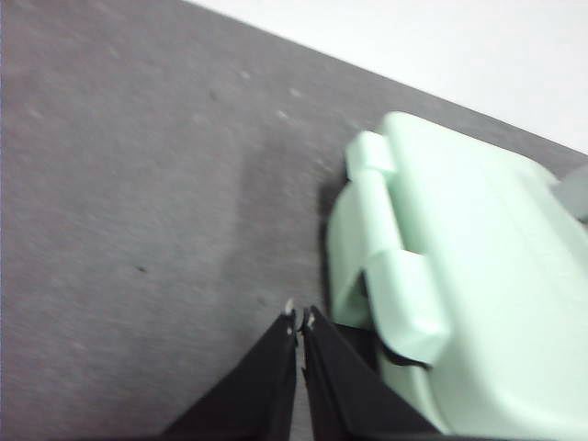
the counter near (139, 230) range from camera: 10.4 inches
relative depth the point at (58, 25) wrt the point at (413, 120): 3.5 inches
the point at (150, 193) z distance from camera: 11.5 inches
farther from camera (the point at (344, 277) vs the point at (85, 408)): the point at (344, 277)
true distance the counter near (139, 230) to the point at (219, 265): 2.2 inches
Euclidean distance the point at (85, 408) to the point at (150, 193): 5.9 inches
nearest pick (the point at (10, 266), the point at (219, 265)): the point at (10, 266)
true distance the point at (413, 120) to the point at (10, 266): 11.1 inches
